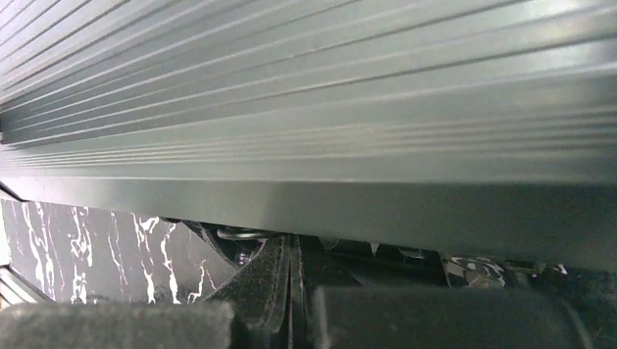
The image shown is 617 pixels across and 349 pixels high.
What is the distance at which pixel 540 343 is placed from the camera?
0.104 ft

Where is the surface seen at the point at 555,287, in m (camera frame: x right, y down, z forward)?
(0.077, 0.035, 0.134)

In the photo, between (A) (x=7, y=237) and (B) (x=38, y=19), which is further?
(A) (x=7, y=237)

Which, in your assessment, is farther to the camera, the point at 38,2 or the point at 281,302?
the point at 38,2

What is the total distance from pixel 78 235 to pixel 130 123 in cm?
32.5

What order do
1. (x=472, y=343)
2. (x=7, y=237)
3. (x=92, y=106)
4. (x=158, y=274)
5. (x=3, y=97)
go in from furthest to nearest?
(x=7, y=237), (x=158, y=274), (x=3, y=97), (x=92, y=106), (x=472, y=343)

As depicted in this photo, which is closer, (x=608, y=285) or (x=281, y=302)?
(x=281, y=302)

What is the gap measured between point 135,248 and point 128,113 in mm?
229

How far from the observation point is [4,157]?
16.8 cm

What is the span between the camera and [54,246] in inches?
17.14

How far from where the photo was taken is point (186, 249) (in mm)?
269

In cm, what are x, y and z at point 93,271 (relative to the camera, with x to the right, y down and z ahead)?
(-19.3, 8.7, 37.4)

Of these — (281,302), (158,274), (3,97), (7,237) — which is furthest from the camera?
(7,237)

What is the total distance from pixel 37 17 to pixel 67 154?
44 mm

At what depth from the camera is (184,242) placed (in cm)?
26.9

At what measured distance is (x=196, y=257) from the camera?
0.26 m

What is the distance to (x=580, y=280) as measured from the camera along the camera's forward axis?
0.13 metres

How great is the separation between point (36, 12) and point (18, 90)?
0.03 m

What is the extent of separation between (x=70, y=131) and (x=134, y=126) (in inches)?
1.36

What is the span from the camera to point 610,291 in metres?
0.12

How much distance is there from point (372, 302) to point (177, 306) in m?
0.01

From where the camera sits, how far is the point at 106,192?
129 millimetres

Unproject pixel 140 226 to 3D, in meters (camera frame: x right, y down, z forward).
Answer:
(-0.121, 0.038, 0.303)
